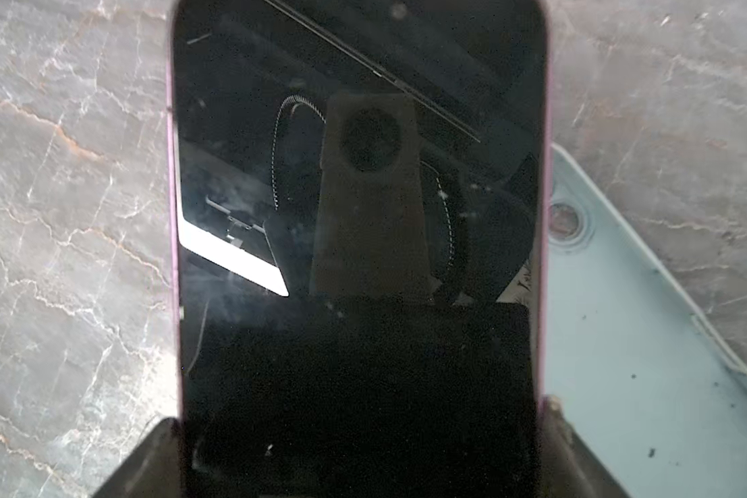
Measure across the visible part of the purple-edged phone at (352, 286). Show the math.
Real size ≈ 6.5 cm
Edges: (177, 287), (524, 286)
Size in pixels = √((524 - 177)² + (287 - 286)²) = 347 px
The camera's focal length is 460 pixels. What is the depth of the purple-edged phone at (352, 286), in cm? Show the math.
Depth = focal length · real size / size in pixels = 460 · 6.5 / 347 = 8.6 cm
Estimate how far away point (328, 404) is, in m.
0.086
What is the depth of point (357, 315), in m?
0.085
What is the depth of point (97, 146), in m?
0.228
